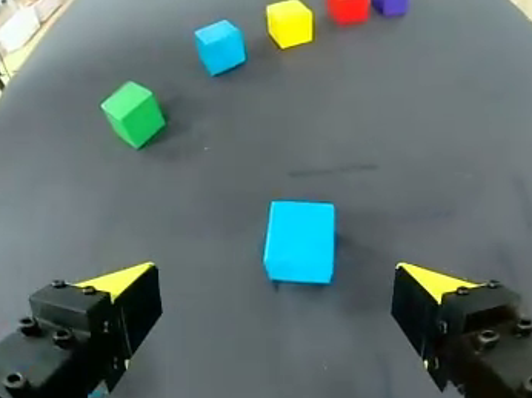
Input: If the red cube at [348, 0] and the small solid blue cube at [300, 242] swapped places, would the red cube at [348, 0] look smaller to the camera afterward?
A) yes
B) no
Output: B)
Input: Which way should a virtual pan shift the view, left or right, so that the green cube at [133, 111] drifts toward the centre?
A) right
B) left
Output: B)
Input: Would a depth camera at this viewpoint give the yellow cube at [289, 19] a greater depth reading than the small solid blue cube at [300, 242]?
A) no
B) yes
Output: B)
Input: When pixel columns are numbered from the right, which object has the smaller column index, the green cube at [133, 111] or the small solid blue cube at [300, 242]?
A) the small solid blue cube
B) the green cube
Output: A)
